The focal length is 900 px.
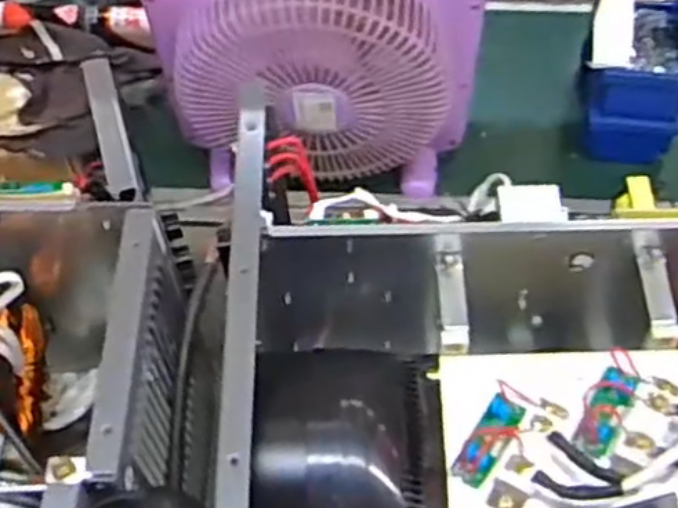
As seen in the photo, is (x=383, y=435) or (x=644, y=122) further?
(x=644, y=122)

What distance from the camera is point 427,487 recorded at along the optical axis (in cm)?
60.6

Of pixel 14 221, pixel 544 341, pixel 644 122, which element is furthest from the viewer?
pixel 644 122

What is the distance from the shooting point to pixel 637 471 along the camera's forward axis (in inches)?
23.87

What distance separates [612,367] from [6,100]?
2.210ft

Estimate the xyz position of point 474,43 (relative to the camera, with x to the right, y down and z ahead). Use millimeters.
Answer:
(135, -205, 900)

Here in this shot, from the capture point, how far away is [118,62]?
3.634 feet

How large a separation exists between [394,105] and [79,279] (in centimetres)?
33.8

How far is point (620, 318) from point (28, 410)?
0.526 m

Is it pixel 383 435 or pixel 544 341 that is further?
pixel 544 341

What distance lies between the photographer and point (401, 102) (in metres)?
0.874

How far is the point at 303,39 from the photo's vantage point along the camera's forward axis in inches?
32.97

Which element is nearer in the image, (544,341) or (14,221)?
(14,221)

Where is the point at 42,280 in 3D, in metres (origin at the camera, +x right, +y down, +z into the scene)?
(-0.255, 0.025, 0.799)

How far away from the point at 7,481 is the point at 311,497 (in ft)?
0.743

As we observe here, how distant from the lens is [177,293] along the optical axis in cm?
71.2

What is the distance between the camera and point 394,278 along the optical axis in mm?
789

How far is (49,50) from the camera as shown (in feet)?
3.465

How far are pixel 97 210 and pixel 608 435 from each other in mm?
400

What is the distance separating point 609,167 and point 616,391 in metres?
0.474

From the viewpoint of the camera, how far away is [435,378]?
659 millimetres

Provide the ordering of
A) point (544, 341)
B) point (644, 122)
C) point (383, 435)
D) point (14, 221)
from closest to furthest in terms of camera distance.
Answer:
point (383, 435), point (14, 221), point (544, 341), point (644, 122)

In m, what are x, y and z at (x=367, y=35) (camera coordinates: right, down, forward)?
(0.027, -0.187, 0.799)
